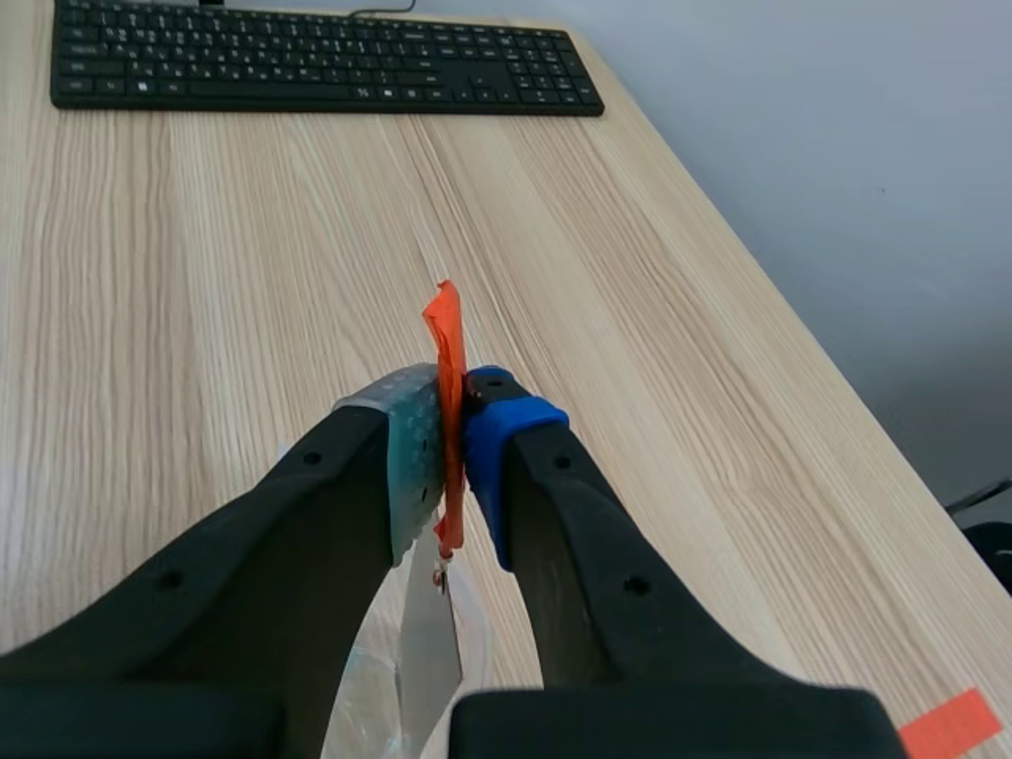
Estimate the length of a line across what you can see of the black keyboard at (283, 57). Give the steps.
Actual size ≈ 40.4 cm
Edges: (53, 54), (581, 63)
Size in pixels = √((581 - 53)² + (63 - 54)²) = 528 px
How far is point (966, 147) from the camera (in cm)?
57.2
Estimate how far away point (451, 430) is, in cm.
12.3
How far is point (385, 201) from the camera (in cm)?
42.2
